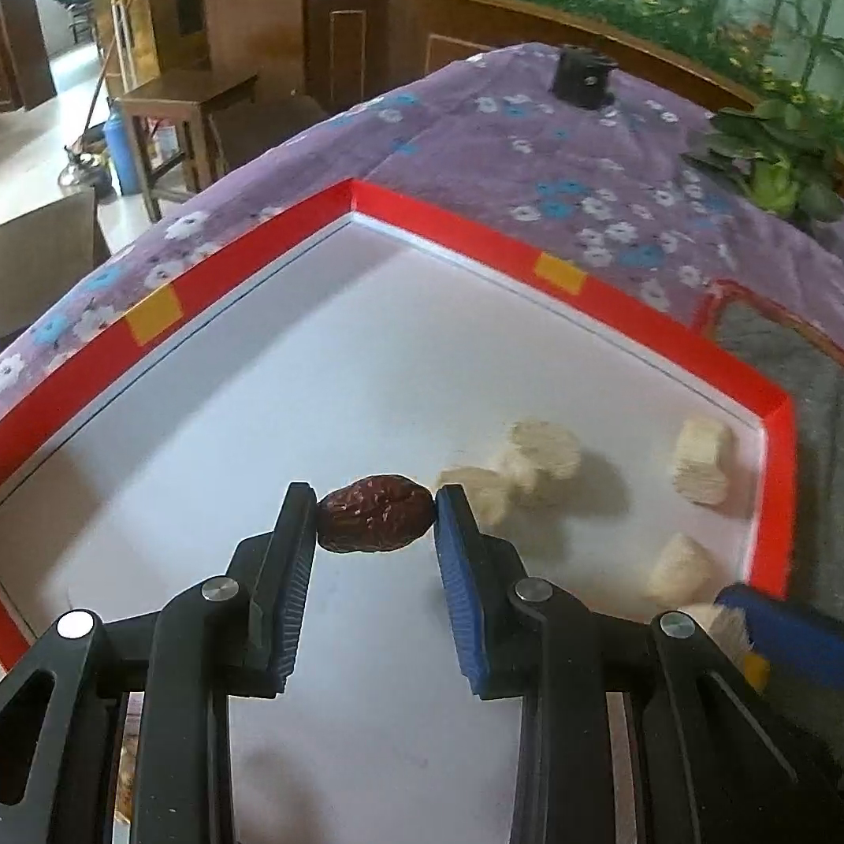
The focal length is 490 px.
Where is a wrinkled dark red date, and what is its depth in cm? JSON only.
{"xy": [376, 522], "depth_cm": 11.3}
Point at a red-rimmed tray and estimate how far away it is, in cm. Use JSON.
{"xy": [774, 493], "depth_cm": 14.5}
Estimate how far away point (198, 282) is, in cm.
19.6
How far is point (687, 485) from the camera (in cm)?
15.6
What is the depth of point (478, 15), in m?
1.008
